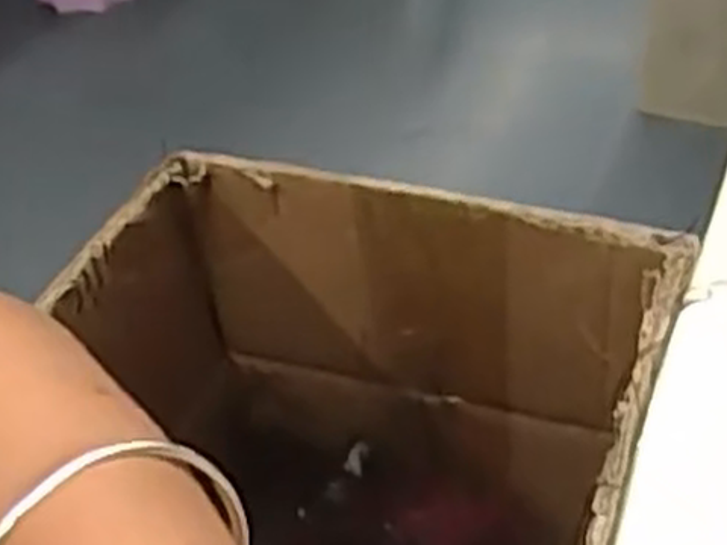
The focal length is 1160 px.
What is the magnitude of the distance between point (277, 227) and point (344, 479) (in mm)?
146

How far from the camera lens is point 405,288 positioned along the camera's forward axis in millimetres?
535

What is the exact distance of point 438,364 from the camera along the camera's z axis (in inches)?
22.00

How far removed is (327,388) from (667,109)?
1013 mm

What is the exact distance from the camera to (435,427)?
22.44 inches

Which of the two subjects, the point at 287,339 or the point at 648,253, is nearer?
the point at 648,253

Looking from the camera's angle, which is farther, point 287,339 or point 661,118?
point 661,118

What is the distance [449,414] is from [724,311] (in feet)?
0.73

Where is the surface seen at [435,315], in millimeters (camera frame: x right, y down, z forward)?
(33, 20, 538)

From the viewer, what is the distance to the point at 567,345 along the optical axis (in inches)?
20.19

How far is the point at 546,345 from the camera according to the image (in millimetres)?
518

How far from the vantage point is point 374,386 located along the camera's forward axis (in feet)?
1.91

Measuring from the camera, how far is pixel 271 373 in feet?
1.97

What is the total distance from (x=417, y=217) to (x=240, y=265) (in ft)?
0.34

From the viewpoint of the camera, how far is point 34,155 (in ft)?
6.12

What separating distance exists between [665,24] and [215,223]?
102.0 centimetres

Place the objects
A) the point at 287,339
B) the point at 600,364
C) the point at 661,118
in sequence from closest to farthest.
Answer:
the point at 600,364 < the point at 287,339 < the point at 661,118

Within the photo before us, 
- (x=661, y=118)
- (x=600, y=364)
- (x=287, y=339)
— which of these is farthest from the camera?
(x=661, y=118)

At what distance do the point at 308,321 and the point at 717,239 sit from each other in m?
0.24

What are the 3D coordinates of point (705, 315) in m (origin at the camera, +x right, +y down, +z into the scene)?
(0.109, 0.014, 0.366)

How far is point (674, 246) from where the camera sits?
1.470 feet

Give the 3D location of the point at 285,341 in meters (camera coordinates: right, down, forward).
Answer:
(-0.037, 0.033, 0.586)
